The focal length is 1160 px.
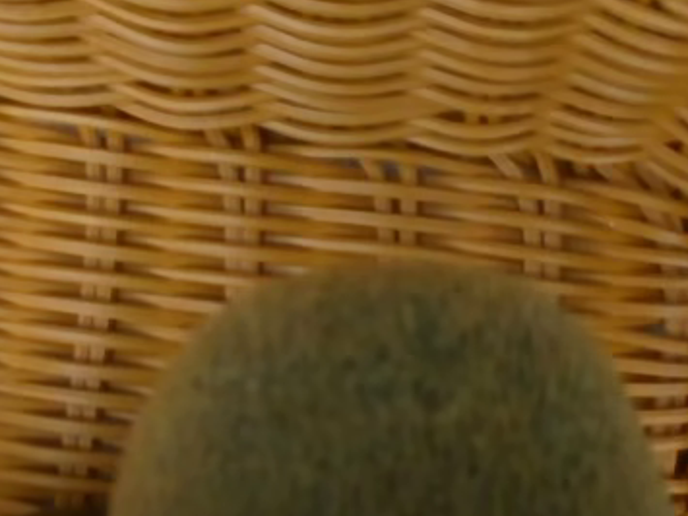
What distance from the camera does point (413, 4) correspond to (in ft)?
0.544

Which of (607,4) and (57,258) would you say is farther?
(57,258)

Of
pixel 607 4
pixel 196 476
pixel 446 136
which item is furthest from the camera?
pixel 446 136

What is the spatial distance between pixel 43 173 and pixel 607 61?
0.093 metres

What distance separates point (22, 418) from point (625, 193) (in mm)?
109

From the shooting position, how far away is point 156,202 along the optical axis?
19.8cm

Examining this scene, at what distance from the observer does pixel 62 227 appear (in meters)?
0.198

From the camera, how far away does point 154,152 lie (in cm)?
19.8

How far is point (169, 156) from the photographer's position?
0.198 metres

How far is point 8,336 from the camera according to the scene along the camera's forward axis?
0.198 meters

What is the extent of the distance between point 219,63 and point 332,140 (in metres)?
0.024

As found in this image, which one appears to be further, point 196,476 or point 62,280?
point 62,280

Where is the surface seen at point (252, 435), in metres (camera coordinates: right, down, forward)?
(-0.007, 0.014, 0.094)

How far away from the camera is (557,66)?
177 mm

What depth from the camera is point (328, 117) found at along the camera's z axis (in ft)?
0.627

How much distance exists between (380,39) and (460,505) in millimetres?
97

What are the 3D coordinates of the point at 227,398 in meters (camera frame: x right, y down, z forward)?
(-0.010, 0.012, 0.096)

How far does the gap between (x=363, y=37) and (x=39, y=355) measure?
77 millimetres

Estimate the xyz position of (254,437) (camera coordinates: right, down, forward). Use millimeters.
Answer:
(-7, 15, 94)

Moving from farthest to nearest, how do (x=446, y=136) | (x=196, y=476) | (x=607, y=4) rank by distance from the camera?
(x=446, y=136)
(x=607, y=4)
(x=196, y=476)

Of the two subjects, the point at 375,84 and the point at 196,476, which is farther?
the point at 375,84

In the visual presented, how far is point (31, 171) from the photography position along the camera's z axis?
0.198m
